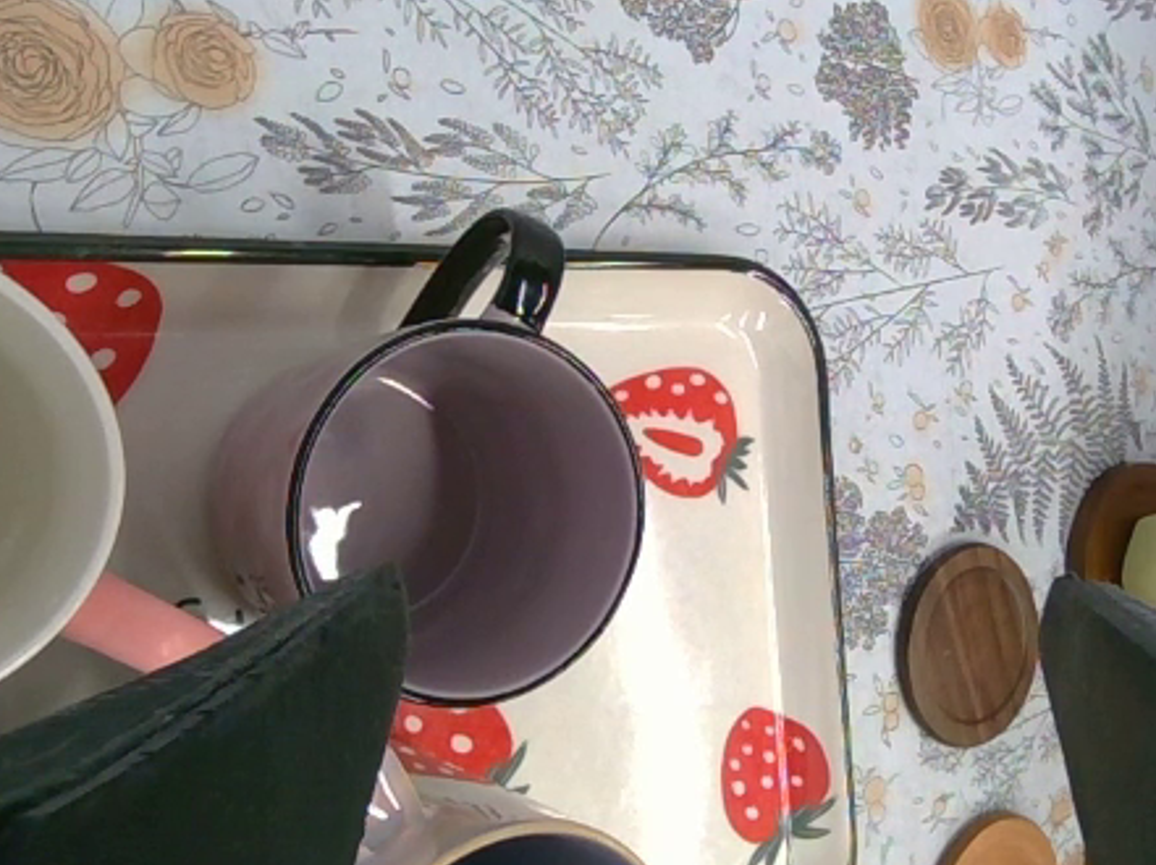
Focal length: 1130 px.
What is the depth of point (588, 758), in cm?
37.9
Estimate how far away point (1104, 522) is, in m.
0.558
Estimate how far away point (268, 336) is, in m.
0.314
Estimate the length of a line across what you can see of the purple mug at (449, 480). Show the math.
True size: about 9.1 cm
Edges: (350, 355), (583, 649)
Size in pixels = sqrt((583 - 350)^2 + (649 - 355)^2) = 375 px
